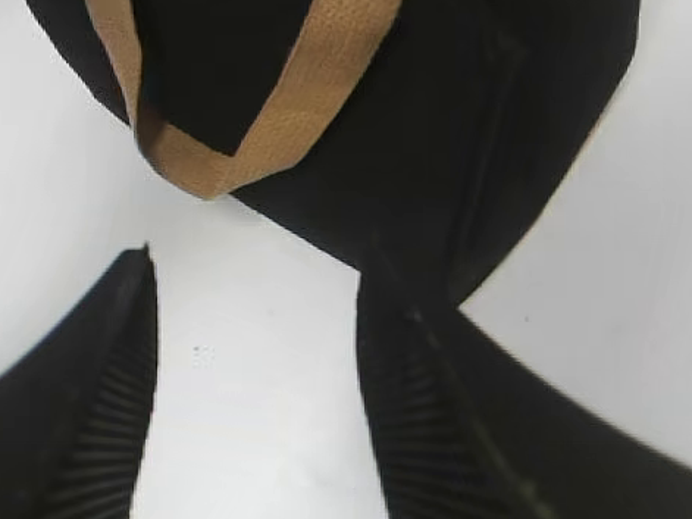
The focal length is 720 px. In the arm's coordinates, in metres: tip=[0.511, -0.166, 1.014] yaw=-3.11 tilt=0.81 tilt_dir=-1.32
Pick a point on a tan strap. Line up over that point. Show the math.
Tan strap: at (272, 143)
Going straight down, the gripper lands at: (366, 384)
Gap right in the picture ≈ -0.027 m
Gap up in the picture ≈ 0.094 m
Picture right, in the arm's axes = (cos(yaw), sin(yaw)) = (cos(-3.11), sin(-3.11)) = (-1.000, -0.032)
Picture up, in the arm's axes = (-sin(yaw), cos(yaw)) = (0.032, -1.000)
Move = gap right × picture right + gap up × picture up = -0.027 × (-1.000, -0.032) + 0.094 × (0.032, -1.000) = (0.030, -0.093) m
Target = tip + move = (0.511, -0.166) + (0.030, -0.093) = (0.541, -0.259) m
Length of the move = √(0.030² + (-0.093)²) = 0.098 m
Lined up before the move (within 0.02 m)? 0.098 ≥ 0.02, so no
